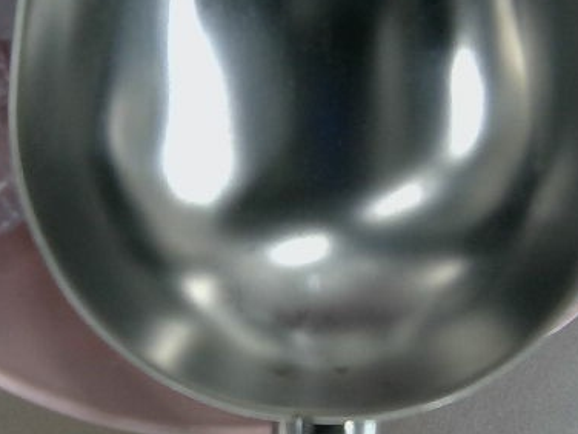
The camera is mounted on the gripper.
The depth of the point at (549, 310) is 14 cm.
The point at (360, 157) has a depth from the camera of 13 cm.
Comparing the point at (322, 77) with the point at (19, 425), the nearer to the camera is the point at (322, 77).
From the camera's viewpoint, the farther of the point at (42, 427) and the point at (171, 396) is the point at (42, 427).
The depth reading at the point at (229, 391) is 12 cm.
